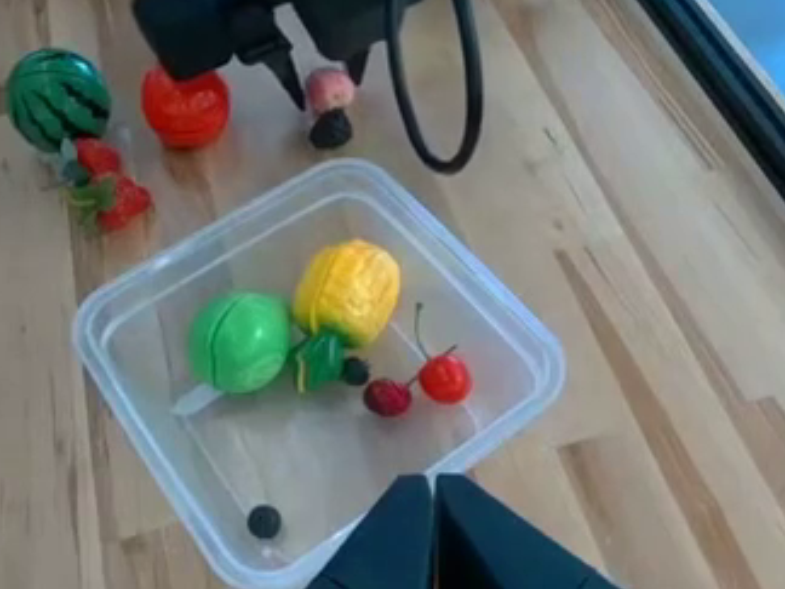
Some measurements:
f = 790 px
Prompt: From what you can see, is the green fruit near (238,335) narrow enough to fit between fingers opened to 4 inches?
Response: yep

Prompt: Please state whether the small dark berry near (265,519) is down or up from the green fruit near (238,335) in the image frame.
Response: down

